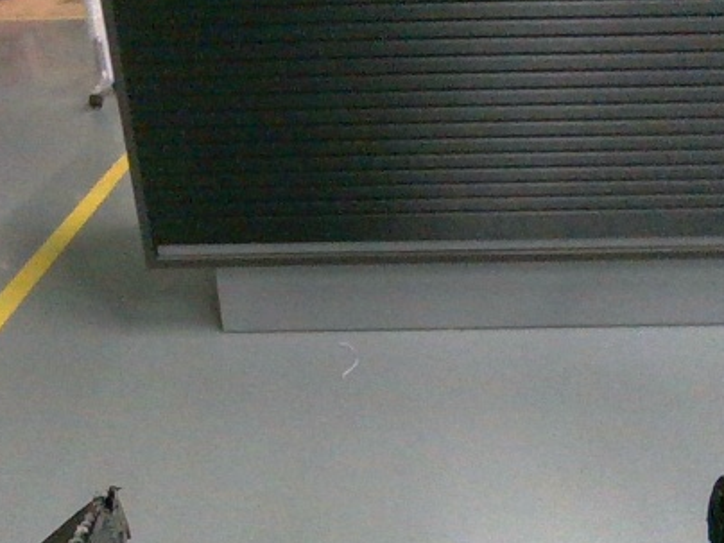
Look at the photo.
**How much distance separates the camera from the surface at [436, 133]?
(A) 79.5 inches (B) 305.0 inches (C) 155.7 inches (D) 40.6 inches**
D

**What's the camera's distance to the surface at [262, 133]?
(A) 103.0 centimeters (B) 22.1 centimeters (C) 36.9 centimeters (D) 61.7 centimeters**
A

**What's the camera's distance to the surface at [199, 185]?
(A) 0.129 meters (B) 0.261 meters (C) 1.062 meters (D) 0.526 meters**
C

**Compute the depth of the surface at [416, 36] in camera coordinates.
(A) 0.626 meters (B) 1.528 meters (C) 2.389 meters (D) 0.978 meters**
D

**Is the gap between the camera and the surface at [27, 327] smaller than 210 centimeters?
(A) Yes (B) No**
A

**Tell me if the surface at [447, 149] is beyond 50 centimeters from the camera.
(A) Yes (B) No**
A

